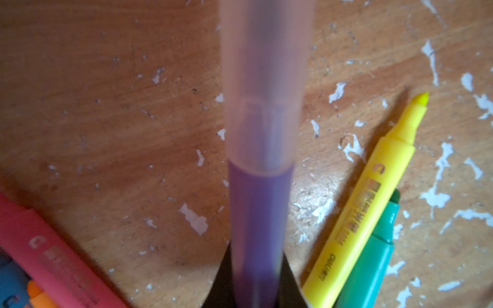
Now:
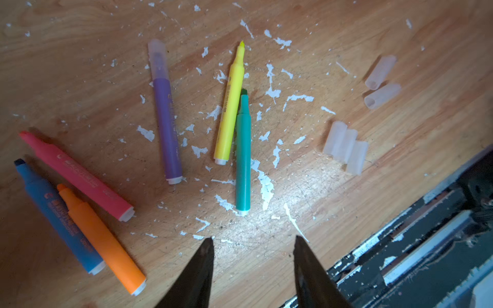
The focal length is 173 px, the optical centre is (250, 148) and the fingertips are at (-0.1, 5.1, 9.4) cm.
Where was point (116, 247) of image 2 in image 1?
out of view
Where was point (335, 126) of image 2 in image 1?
out of view
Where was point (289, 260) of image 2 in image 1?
out of view
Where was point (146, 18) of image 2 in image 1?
out of view
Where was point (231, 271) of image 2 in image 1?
out of view
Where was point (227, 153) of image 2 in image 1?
[330, 304]
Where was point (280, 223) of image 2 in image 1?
out of view
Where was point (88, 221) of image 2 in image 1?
out of view
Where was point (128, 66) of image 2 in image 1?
[184, 89]
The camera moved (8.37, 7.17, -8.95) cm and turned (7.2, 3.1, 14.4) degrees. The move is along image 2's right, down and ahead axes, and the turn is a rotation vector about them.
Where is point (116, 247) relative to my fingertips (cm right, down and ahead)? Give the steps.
Match in image 1: out of view, so can't triangulate
Depth ≈ 16.8 cm
Right of the camera ≈ -13.1 cm
Down from the camera ≈ 9.1 cm
Offset = (right, down, depth) − fingertips = (-13.1, 9.1, 16.8) − (-0.1, 5.1, 9.4) = (-13.0, 4.0, 7.4) cm
Between the fingers? no
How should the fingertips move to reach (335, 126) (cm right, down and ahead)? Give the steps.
Match in image 1: out of view, so can't triangulate
Depth ≈ 19.4 cm
Right of the camera ≈ 9.4 cm
Down from the camera ≈ -2.3 cm
Offset = (right, down, depth) − fingertips = (9.4, -2.3, 19.4) − (-0.1, 5.1, 9.4) = (9.5, -7.4, 10.0) cm
Between the fingers? no
